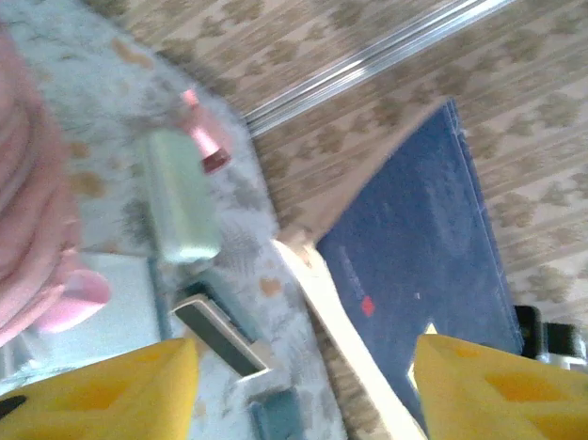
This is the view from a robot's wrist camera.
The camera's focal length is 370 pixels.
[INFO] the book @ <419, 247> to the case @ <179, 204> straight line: 313mm.
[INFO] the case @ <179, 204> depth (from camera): 415mm.
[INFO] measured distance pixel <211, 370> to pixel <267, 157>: 551mm.
